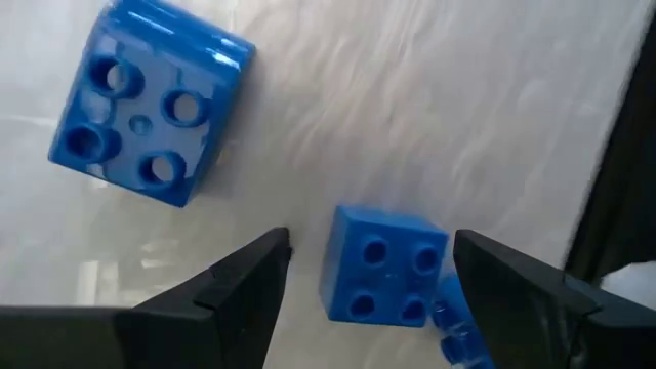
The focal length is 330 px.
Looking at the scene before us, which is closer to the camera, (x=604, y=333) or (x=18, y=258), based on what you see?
(x=604, y=333)

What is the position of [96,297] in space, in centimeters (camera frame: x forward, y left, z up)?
(10.3, 7.3, -3.4)

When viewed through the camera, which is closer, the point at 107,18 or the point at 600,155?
the point at 107,18

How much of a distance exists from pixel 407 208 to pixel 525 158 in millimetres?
50

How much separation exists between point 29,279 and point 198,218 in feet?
0.17

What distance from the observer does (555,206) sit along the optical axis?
13.1 centimetres

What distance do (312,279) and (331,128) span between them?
52mm

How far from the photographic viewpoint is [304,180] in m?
0.11

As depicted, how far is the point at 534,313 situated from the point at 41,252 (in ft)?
0.43

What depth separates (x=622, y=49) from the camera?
0.12 meters

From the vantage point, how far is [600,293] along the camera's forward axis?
63 millimetres

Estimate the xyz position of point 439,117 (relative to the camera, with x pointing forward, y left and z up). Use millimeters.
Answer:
(114, -37, 24)

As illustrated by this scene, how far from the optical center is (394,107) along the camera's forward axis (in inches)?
4.32

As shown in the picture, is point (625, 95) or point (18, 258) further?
point (625, 95)

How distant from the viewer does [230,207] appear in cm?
10.6

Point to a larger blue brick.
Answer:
(146, 108)

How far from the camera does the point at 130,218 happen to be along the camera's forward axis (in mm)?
100

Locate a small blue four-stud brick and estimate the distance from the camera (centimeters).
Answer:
[382, 268], 9.4 centimeters

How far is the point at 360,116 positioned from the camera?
0.355ft
